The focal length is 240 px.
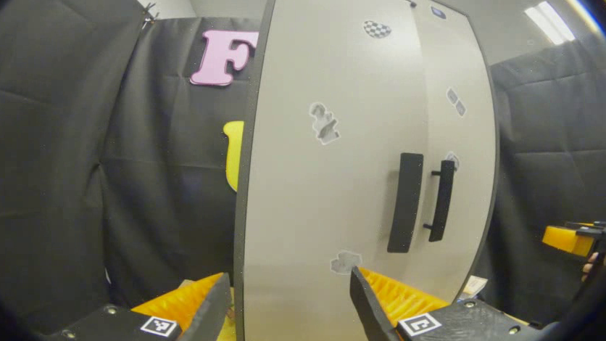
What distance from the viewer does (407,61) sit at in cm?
35.4

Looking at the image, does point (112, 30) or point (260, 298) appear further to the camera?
point (112, 30)

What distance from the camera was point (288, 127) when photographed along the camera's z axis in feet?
1.150

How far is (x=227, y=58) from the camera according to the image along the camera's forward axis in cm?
90.9

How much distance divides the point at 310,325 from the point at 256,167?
374 millimetres

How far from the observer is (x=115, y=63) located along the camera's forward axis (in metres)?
0.674

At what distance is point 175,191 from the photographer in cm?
83.8

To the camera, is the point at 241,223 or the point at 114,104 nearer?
the point at 241,223

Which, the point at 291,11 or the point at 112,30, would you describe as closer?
the point at 291,11

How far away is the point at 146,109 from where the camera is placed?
2.629 ft

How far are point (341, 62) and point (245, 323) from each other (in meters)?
0.598

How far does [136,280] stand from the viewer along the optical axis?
769 mm

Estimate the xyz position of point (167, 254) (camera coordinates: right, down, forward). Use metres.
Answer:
(-0.578, 0.428, 0.827)

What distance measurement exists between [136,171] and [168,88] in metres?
0.435

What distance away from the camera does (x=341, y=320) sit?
1.218ft

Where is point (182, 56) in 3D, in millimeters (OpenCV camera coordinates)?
(-560, -604, 858)

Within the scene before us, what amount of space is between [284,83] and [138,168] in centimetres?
79.2
